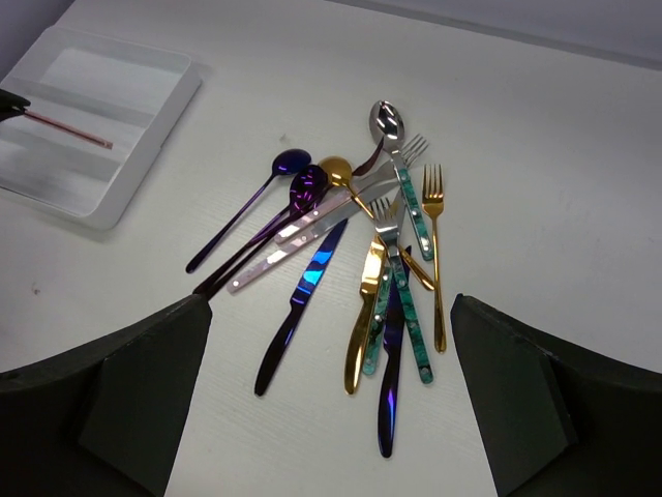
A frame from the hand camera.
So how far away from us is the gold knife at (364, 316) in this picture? 427 mm.
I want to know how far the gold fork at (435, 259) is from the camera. 444 mm.
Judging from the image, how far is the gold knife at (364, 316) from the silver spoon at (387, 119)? 243 mm.
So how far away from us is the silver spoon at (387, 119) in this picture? 501 mm.
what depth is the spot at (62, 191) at 533 mm.
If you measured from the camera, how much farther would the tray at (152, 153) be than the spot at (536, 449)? 444 mm.
